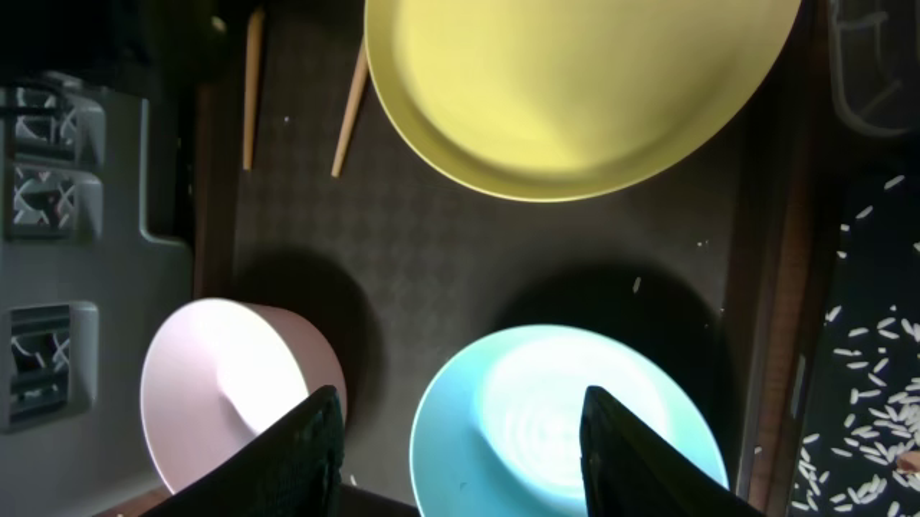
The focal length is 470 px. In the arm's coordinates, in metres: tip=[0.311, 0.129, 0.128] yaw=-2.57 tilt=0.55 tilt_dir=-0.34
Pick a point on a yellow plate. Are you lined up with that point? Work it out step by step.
Yellow plate: pixel (554, 98)
Going straight down, the gripper lands at: (552, 336)
Gap right in the picture ≈ -0.002 m
Gap up in the picture ≈ 0.108 m
Picture right, in the arm's axes = (cos(yaw), sin(yaw)) = (cos(-2.57), sin(-2.57)) = (-0.841, -0.541)
Picture up, in the arm's axes = (-sin(yaw), cos(yaw)) = (0.541, -0.841)
Move = gap right × picture right + gap up × picture up = -0.002 × (-0.841, -0.541) + 0.108 × (0.541, -0.841) = (0.060, -0.090) m
New position = tip + move = (0.311, 0.129) + (0.060, -0.090) = (0.371, 0.039) m
Length of the move = √(0.060² + (-0.090)²) = 0.108 m
Lined up (within 0.02 m)? 0.108 ≥ 0.02, so no
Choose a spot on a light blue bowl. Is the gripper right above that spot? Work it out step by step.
Light blue bowl: pixel (475, 480)
Going straight down, the gripper lands at: (552, 336)
Gap right in the picture ≈ -0.035 m
Gap up in the picture ≈ -0.070 m
Picture right, in the arm's axes = (cos(yaw), sin(yaw)) = (cos(-2.57), sin(-2.57)) = (-0.841, -0.541)
Picture up, in the arm's axes = (-sin(yaw), cos(yaw)) = (0.541, -0.841)
Move = gap right × picture right + gap up × picture up = -0.035 × (-0.841, -0.541) + (-0.070) × (0.541, -0.841) = (-0.008, 0.078) m
New position = tip + move = (0.311, 0.129) + (-0.008, 0.078) = (0.303, 0.207) m
Length of the move = √((-0.008)² + 0.078²) = 0.078 m
Lined up (within 0.02 m)? 0.078 ≥ 0.02, so no
